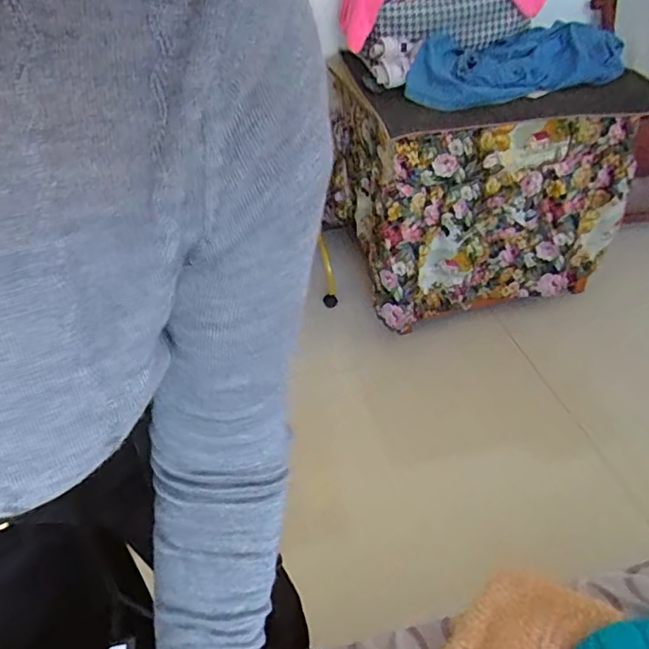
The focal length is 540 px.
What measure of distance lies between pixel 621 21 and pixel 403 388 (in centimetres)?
170.4

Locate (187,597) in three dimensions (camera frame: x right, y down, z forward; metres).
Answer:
(-0.086, 0.173, 0.343)

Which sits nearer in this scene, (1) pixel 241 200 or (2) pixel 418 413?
(1) pixel 241 200

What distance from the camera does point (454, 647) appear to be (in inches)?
23.97

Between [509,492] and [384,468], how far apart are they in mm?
543

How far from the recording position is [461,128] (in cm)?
135.4

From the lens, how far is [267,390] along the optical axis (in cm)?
30.9

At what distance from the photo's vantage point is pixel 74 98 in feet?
0.568

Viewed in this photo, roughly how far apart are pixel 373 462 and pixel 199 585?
1.902 metres

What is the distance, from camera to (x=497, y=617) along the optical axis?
62.7 centimetres

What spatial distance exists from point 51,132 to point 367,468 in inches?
84.38

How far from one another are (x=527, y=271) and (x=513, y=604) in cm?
115.5

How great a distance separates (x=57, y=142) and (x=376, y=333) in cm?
204.4

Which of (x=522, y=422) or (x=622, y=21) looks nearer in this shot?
(x=522, y=422)

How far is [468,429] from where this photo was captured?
6.192ft

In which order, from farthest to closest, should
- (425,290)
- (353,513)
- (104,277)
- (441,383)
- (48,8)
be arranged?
(353,513)
(441,383)
(425,290)
(104,277)
(48,8)

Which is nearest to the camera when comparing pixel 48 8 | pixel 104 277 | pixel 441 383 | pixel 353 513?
pixel 48 8

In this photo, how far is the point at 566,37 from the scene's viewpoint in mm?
1517

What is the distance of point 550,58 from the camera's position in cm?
152.6

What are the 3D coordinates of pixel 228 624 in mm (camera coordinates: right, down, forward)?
(-60, 189, 343)

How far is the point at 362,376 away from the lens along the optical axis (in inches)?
88.01

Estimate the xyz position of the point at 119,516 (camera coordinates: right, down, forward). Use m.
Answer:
(-0.252, 0.235, 0.667)

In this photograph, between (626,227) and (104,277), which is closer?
(104,277)
